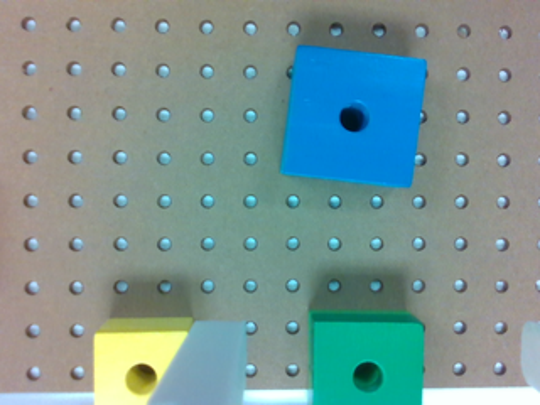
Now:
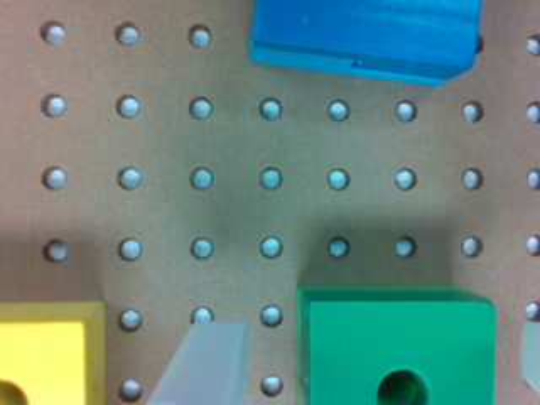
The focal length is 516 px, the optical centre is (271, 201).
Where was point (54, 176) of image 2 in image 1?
[164, 242]
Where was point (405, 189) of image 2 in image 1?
[376, 250]
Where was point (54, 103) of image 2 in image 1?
[164, 199]
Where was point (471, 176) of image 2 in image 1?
[418, 241]
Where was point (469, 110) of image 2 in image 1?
[417, 200]
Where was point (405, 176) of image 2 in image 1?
[376, 241]
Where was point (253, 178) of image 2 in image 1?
[282, 243]
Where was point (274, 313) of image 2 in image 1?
[294, 325]
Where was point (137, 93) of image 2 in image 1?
[213, 193]
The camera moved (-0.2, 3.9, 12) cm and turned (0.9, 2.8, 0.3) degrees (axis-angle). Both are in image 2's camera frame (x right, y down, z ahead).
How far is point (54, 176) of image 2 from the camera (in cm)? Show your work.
Same point in image 1: (164, 242)
Lens distortion: small
With the camera's turn undone = (164, 242) rotated by (-0.9, -2.8, -0.3) degrees = (137, 251)
Disparity in x = 137 - 54 = 83 px
Pixels from centre = 137 - 271 = -134 px
Depth = (focal length * move right - pixels from centre * move ahead) / disparity = (516 * (-0.2) - (-134) * 12) / 83 = (-103.2 - (-1608)) / 83 = 1504.8 / 83 = 18.1 cm
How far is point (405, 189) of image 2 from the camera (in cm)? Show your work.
Same point in image 1: (376, 250)
Lens distortion: small
With the camera's turn undone = (376, 250) rotated by (-0.9, -2.8, -0.3) degrees = (350, 257)
Disparity in y = 257 - 189 = 68 px
Pixels from centre = 257 - 201 = 56 px
Depth = (focal length * move down - pixels from centre * move ahead) / disparity = (516 * 3.9 - 56 * 12) / 68 = (2012.4 - 672) / 68 = 1340.4 / 68 = 19.7 cm
